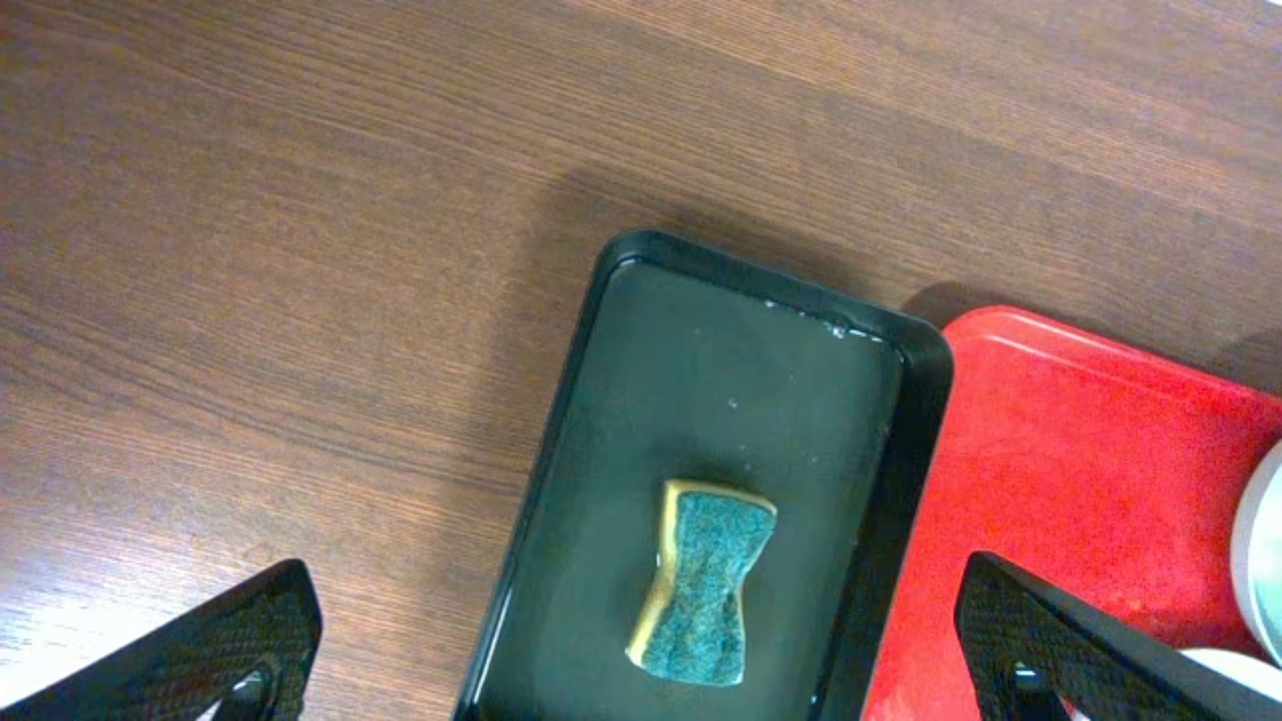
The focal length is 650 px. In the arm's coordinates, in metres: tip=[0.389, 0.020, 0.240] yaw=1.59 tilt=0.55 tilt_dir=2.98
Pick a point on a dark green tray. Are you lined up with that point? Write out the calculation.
Dark green tray: at (750, 381)
Going straight down, the gripper lands at: (587, 465)
Gap right in the image ≈ 0.087 m
Gap up in the image ≈ 0.045 m
Image right, in the arm's axes = (cos(yaw), sin(yaw)) = (cos(1.59), sin(1.59)) = (-0.019, 1.000)
Image up, in the arm's axes = (-sin(yaw), cos(yaw)) = (-1.000, -0.019)
Move = gap right * image right + gap up * image up = 0.087 * (-0.019, 1.000) + 0.045 * (-1.000, -0.019) = (-0.047, 0.086) m
New position = tip + move = (0.389, 0.020) + (-0.047, 0.086) = (0.342, 0.106) m
Length of the move = sqrt((-0.047)^2 + 0.086^2) = 0.098 m
Lined up (within 0.02 m)? 0.098 >= 0.02, so no
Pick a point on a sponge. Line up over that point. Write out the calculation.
Sponge: at (714, 519)
Going straight down, the gripper lands at: (587, 465)
Gap right in the image ≈ 0.062 m
Gap up in the image ≈ -0.024 m
Image right, in the arm's axes = (cos(yaw), sin(yaw)) = (cos(1.59), sin(1.59)) = (-0.019, 1.000)
Image up, in the arm's axes = (-sin(yaw), cos(yaw)) = (-1.000, -0.019)
Move = gap right * image right + gap up * image up = 0.062 * (-0.019, 1.000) + (-0.024) * (-1.000, -0.019) = (0.023, 0.062) m
New position = tip + move = (0.389, 0.020) + (0.023, 0.062) = (0.412, 0.082) m
Length of the move = sqrt(0.023^2 + 0.062^2) = 0.066 m
Already lined up (within 0.02 m)? 0.066 >= 0.02, so no
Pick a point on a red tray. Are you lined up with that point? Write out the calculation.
Red tray: at (1106, 443)
Going straight down, the gripper lands at: (587, 465)
Gap right in the image ≈ 0.302 m
Gap up in the image ≈ 0.013 m
Image right, in the arm's axes = (cos(yaw), sin(yaw)) = (cos(1.59), sin(1.59)) = (-0.019, 1.000)
Image up, in the arm's axes = (-sin(yaw), cos(yaw)) = (-1.000, -0.019)
Move = gap right * image right + gap up * image up = 0.302 * (-0.019, 1.000) + 0.013 * (-1.000, -0.019) = (-0.019, 0.302) m
New position = tip + move = (0.389, 0.020) + (-0.019, 0.302) = (0.370, 0.322) m
Length of the move = sqrt((-0.019)^2 + 0.302^2) = 0.303 m
Lined up (within 0.02 m)? 0.303 >= 0.02, so no
